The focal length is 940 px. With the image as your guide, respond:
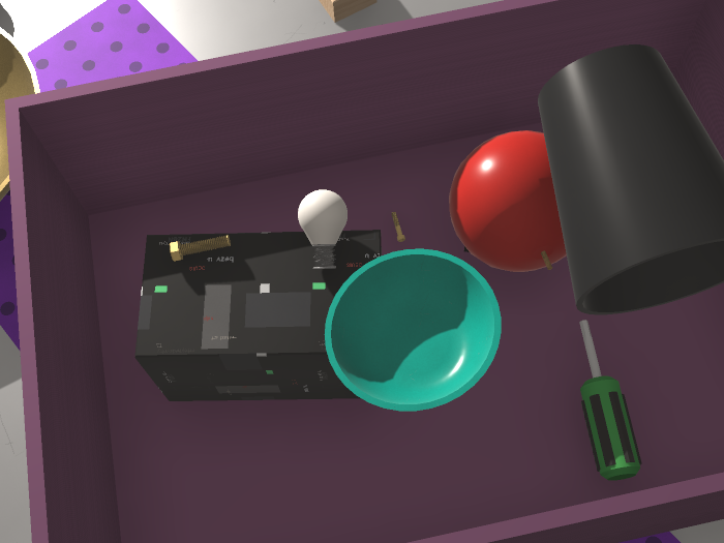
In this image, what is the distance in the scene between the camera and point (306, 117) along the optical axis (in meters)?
0.529

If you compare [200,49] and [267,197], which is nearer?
[267,197]

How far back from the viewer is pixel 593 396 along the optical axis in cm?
49.6

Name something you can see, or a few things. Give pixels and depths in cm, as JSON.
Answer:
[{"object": "bolt", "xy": [197, 246], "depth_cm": 46.8}, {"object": "bulb", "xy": [323, 223], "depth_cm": 45.2}]

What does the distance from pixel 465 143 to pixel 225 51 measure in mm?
175

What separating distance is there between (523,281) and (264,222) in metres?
0.159

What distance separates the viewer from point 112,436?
51.6 cm

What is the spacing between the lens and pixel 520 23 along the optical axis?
19.42 inches

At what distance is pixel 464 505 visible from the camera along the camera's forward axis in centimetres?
49.5

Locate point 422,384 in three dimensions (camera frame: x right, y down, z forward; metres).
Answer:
(0.028, 0.052, 0.434)

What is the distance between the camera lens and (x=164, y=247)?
18.77 inches

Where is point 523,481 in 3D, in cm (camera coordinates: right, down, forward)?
(8.6, 11.1, 49.9)

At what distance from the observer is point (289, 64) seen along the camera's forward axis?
48.3cm

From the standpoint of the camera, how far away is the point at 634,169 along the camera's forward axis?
1.286 ft

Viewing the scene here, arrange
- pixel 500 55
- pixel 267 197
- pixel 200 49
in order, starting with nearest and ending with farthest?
pixel 500 55 < pixel 267 197 < pixel 200 49

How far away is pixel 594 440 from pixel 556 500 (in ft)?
0.122

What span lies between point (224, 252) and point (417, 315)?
104mm

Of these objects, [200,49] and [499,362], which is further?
[200,49]
